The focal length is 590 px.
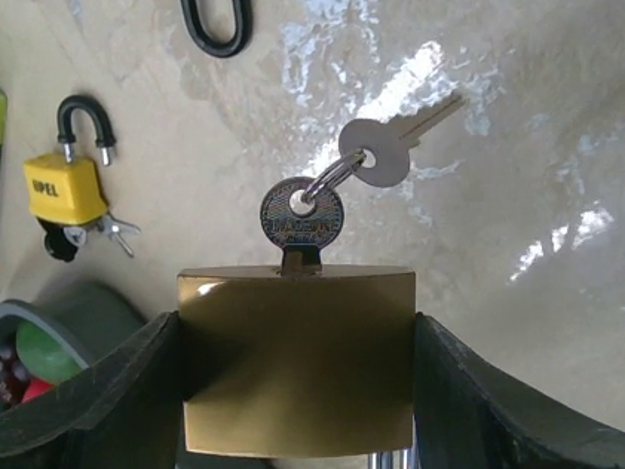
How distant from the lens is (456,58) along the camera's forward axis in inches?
8.52

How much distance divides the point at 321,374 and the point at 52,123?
0.299 metres

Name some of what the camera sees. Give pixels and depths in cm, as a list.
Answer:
- brass padlock [297, 361]: 13.3 cm
- key [300, 212]: 14.9 cm

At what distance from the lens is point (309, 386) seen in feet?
0.439

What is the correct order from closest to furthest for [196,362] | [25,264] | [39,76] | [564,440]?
[564,440], [196,362], [39,76], [25,264]

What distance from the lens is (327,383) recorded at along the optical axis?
0.440ft

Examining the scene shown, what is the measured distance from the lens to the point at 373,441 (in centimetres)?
13.8

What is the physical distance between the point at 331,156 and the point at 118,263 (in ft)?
0.658

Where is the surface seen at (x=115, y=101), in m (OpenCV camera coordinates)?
(-0.109, -0.073, 0.323)

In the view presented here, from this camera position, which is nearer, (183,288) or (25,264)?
(183,288)

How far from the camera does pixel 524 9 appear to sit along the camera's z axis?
0.197 m

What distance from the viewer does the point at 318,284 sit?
13.3 centimetres

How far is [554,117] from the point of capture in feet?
0.682

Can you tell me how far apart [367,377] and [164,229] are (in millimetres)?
244

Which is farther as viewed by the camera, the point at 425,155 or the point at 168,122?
the point at 168,122

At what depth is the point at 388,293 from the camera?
0.443 ft

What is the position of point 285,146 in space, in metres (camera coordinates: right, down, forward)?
(-0.013, -0.041, 0.276)

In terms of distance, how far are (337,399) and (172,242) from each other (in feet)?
0.790
